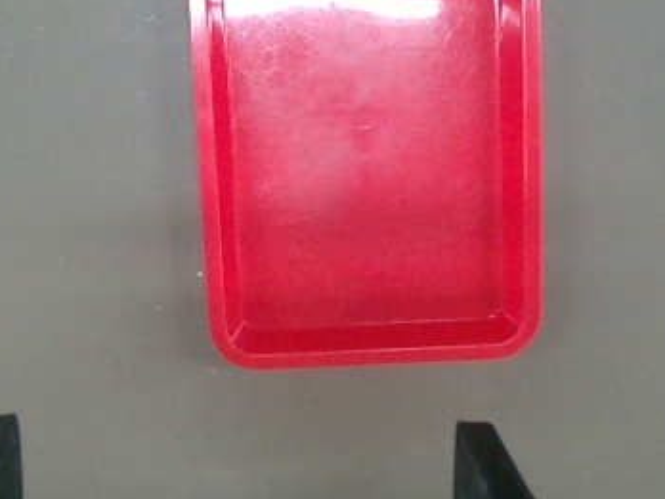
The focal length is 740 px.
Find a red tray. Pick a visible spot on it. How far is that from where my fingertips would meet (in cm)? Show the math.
Where the fingertips would meet: at (244, 436), depth ≈ 16.4 cm
Red tray: at (367, 176), depth ≈ 60.1 cm
Ahead = object depth - fingertip depth = 60.1 - 16.4 = 43.7 cm
Right of the fingertips ≈ 7.1 cm
Down from the fingertips ≈ -5.2 cm
Straight-line distance = sqrt(ahead^2 + right^2 + down^2) = sqrt(43.7^2 + 7.1^2 + (-5.2)^2) = 44.6 cm
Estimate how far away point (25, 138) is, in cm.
60.1
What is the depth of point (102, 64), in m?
0.593
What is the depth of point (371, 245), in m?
0.608
